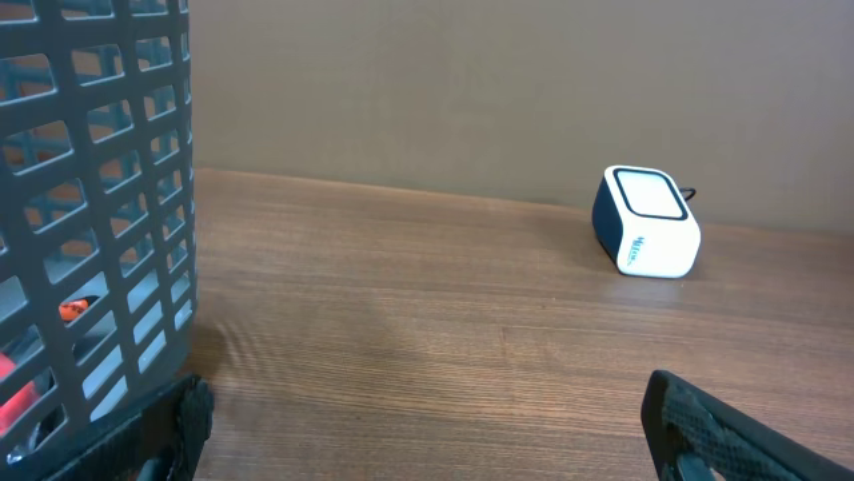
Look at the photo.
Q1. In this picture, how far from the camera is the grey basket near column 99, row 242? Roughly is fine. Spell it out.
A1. Seven inches

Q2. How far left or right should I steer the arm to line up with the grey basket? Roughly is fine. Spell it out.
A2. Left six inches

